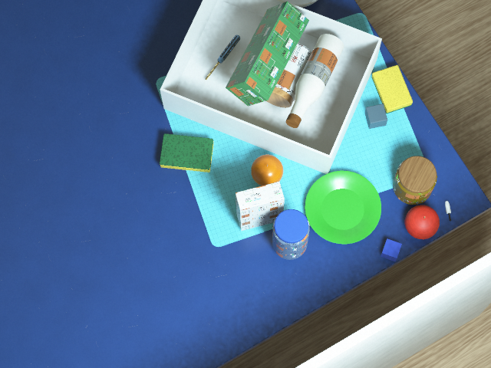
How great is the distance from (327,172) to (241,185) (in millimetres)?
193

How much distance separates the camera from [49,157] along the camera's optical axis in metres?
2.766

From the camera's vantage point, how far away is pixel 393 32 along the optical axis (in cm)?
358.4

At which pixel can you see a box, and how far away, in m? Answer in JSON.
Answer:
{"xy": [259, 205], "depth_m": 2.554}

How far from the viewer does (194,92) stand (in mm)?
2803

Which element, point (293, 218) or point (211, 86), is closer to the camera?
point (293, 218)

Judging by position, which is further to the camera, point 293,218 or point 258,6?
point 258,6

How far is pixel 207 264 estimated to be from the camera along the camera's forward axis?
269.2 centimetres

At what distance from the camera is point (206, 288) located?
2.676 m

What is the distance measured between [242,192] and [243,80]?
242 millimetres

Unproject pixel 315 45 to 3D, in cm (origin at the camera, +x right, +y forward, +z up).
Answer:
(15.6, 274.5, 30.8)

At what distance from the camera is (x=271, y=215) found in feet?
8.715

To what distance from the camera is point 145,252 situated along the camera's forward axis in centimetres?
270.1

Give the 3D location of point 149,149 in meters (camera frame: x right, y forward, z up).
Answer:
(-0.216, 2.770, 0.078)

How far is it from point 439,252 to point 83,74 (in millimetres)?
1157

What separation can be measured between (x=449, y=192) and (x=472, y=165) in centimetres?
75.9

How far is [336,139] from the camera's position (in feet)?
8.674
